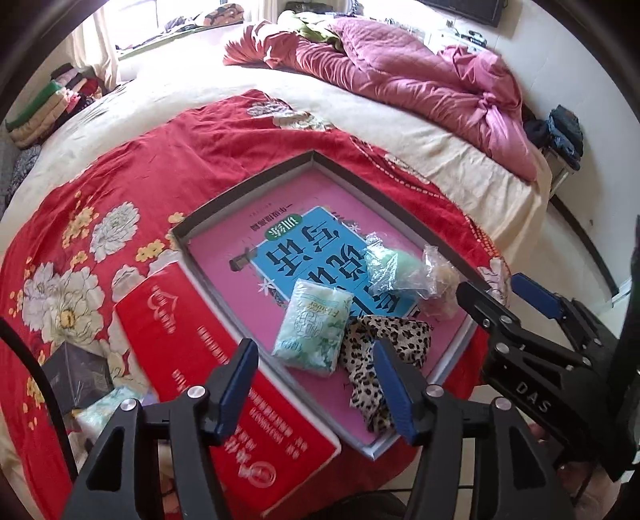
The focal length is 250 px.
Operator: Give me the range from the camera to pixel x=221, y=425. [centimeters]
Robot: 6.5
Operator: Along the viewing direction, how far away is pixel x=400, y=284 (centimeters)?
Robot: 21.3
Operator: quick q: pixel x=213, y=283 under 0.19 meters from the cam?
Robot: No.
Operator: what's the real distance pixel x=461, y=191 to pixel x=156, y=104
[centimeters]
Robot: 89.1
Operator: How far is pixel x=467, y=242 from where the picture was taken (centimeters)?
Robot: 29.5
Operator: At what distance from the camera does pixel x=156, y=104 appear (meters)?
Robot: 0.509
